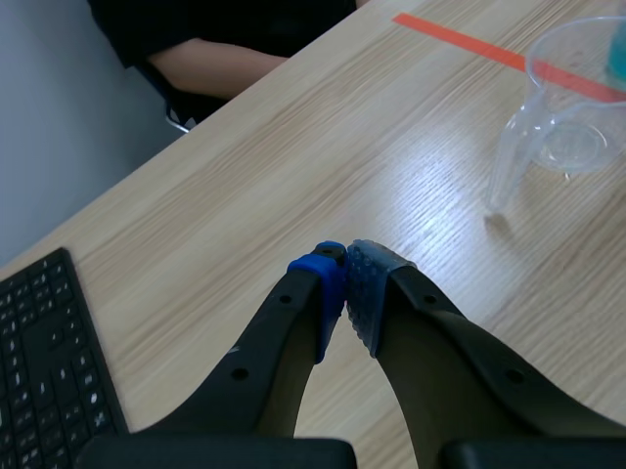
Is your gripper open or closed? It is closed.
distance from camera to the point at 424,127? The camera is 0.390 metres from the point at 424,127.
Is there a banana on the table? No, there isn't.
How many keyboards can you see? There is one keyboard in view.
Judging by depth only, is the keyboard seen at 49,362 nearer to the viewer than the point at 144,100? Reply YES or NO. YES
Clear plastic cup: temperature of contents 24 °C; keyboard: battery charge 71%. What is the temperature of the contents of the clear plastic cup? The contents of the clear plastic cup are at 24 °C.
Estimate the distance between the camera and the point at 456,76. Depth: 0.416 metres.
